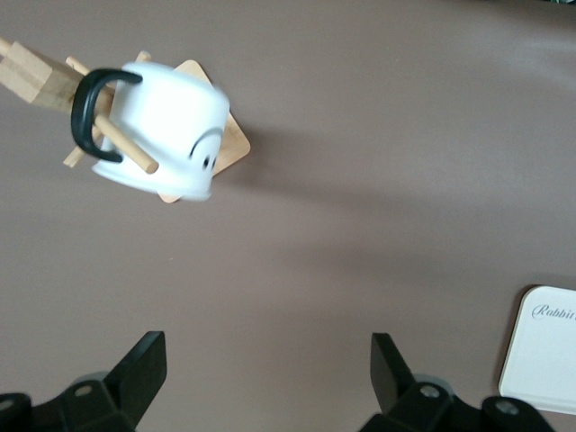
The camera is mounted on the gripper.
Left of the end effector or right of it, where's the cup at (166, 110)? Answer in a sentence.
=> With the gripper as reference, the cup at (166, 110) sits to the left.
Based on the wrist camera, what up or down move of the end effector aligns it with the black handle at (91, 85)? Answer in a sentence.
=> The TCP, moving up or down in the tool frame to center on the black handle at (91, 85), needs to go 14.1 centimetres up.
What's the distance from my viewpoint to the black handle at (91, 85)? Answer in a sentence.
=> The distance from the camera to the black handle at (91, 85) is 21.6 centimetres.
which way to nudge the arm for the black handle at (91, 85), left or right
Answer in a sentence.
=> Relative to the gripper, the black handle at (91, 85) is on the left.
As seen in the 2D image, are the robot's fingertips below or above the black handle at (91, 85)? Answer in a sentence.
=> The robot's fingertips appear below the black handle at (91, 85) in the 2D image.
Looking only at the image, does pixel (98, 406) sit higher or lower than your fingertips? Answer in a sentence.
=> Pixel (98, 406) is lower in the image.
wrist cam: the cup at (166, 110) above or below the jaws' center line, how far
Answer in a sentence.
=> In the tool frame, the up-or-down offset from the tool line to the cup at (166, 110) is 13.2 centimetres up.
